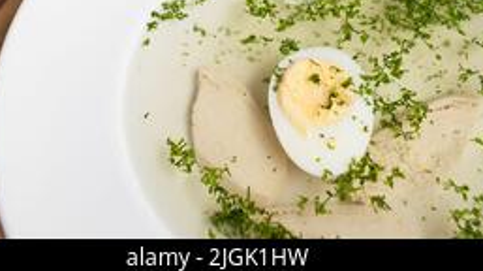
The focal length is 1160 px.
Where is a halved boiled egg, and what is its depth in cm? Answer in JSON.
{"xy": [320, 110], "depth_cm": 49.6}
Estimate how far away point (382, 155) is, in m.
0.487
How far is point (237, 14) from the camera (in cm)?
53.5
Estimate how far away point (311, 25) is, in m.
0.531
